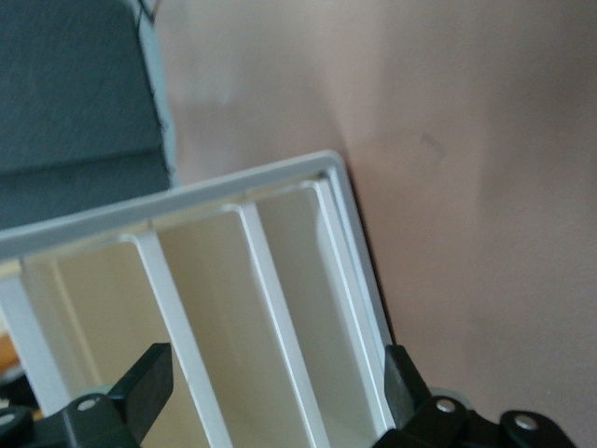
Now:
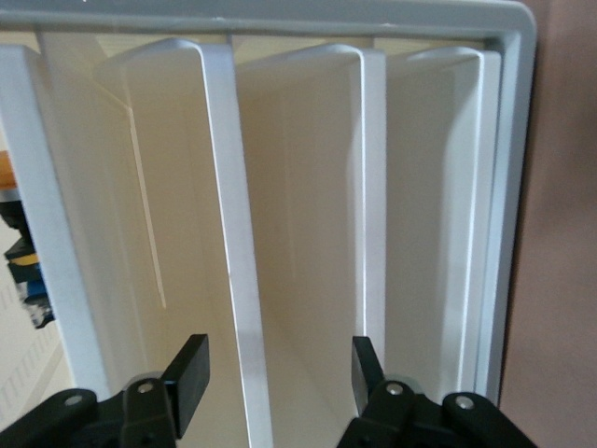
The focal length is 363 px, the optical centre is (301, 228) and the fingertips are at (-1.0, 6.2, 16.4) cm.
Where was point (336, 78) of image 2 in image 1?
[227, 222]
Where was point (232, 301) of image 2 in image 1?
[193, 400]
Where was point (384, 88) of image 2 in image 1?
[259, 221]
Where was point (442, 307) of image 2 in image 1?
[351, 349]
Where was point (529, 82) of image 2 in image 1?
[350, 191]
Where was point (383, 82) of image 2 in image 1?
[258, 218]
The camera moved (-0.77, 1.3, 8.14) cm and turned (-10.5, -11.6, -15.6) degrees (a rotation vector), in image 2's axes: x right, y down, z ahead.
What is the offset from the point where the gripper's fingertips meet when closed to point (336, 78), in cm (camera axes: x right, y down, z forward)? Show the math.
Match in image 1: (227, 222)
Lens distortion: small
Without the rotation = (227, 222) rotated by (10.5, 11.6, 15.6) degrees = (313, 146)
Shift in y = 146 - 78 = 68 px
Pixels from centre = 146 - 228 = -82 px
Depth = (focal length · move down - pixels from centre · move ahead) / shift = (363 · 1.3 - (-82) · 8.14) / 68 = (471.9 - (-667.48)) / 68 = 1139.38 / 68 = 16.8 cm
Right of the camera = (x - centre x) · depth / focal length = (336 - 301) · 16.8 / 363 = 1.6 cm
Down from the camera = (y - centre y) · depth / focal length = (78 - 228) · 16.8 / 363 = -6.9 cm
Offset = (right, down, depth) - fingertips = (1.6, -6.9, 16.8) - (-1.0, 6.2, 16.4) = (2.6, -13.1, 0.4) cm
Would the fingertips close on that exact spot? no
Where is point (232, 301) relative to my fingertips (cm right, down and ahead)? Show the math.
Match in image 1: (193, 400)
Lens distortion: small, but the shift is too small to rely on once the turn is undone
Depth ≈ 15.1 cm
Right of the camera = (x - centre x) · depth / focal length = (232 - 301) · 15.1 / 363 = -2.9 cm
Down from the camera = (y - centre y) · depth / focal length = (301 - 228) · 15.1 / 363 = 3.0 cm
Offset = (right, down, depth) - fingertips = (-2.9, 3.0, 15.1) - (-1.0, 6.2, 16.4) = (-1.9, -3.2, -1.3) cm
Would the fingertips close on that exact spot? no
